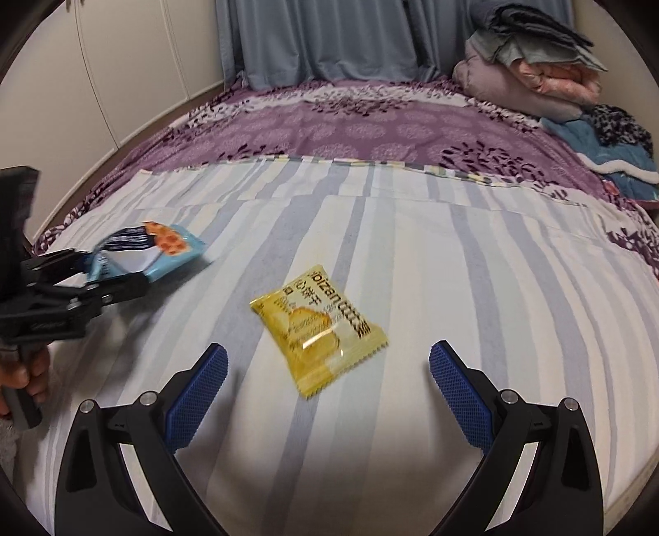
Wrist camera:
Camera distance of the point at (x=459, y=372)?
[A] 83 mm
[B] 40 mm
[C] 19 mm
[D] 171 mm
[A]
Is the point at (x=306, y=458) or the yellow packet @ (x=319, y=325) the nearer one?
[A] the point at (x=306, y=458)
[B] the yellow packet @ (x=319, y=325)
[A]
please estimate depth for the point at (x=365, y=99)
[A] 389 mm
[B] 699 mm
[B]
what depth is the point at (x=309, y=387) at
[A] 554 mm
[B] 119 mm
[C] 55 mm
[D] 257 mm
[B]
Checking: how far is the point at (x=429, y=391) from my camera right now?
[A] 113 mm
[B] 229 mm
[A]
